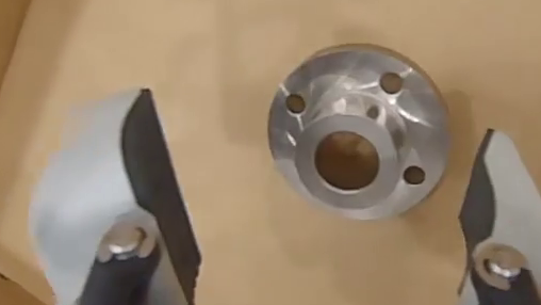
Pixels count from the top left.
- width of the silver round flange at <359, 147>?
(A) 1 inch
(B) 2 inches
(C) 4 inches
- (B)
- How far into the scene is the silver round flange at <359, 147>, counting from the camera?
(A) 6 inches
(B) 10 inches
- (A)
